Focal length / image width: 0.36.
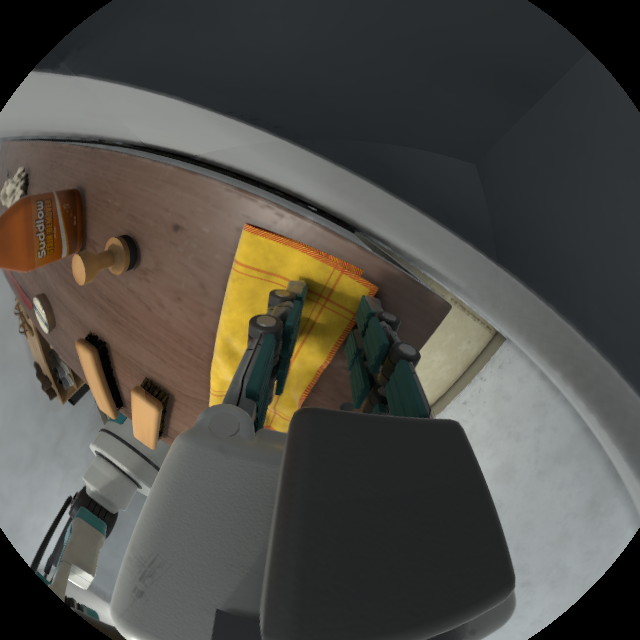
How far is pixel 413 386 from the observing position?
0.079m

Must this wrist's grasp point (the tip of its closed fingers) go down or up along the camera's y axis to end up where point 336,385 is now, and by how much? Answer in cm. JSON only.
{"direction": "down", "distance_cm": 5.3}

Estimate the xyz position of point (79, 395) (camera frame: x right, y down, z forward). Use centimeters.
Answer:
(-213.0, 66.9, 114.6)

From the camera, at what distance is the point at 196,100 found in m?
0.265

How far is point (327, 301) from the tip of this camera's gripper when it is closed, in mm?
30

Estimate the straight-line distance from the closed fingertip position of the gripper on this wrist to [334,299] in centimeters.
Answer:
3.1

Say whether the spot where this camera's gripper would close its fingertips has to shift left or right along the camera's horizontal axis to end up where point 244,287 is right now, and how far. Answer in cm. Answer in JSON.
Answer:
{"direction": "left", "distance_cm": 6.1}

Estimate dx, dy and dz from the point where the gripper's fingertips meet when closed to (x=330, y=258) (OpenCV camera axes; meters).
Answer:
(0.002, -0.051, 0.007)

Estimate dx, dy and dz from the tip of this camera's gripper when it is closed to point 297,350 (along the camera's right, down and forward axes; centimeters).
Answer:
(-2.4, 1.7, 3.9)

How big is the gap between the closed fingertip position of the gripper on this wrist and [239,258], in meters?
0.081

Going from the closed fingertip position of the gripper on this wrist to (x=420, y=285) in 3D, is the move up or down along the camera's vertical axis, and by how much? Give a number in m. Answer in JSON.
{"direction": "up", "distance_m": 0.034}

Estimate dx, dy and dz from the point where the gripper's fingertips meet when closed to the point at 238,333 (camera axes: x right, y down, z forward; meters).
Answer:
(-0.072, 0.003, 0.030)

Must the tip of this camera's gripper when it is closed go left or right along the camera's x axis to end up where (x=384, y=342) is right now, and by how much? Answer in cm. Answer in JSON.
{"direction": "right", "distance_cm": 2.5}

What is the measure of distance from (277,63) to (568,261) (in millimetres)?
383

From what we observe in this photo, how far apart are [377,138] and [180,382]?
392mm

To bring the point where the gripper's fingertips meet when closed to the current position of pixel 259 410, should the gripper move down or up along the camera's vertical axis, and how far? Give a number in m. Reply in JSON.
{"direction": "down", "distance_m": 0.023}

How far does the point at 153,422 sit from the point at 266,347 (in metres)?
0.265

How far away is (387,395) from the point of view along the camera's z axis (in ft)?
0.315

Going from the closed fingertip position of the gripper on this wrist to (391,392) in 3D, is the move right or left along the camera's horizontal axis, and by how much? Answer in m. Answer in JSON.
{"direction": "right", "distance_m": 0.026}

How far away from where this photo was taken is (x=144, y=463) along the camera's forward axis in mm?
408
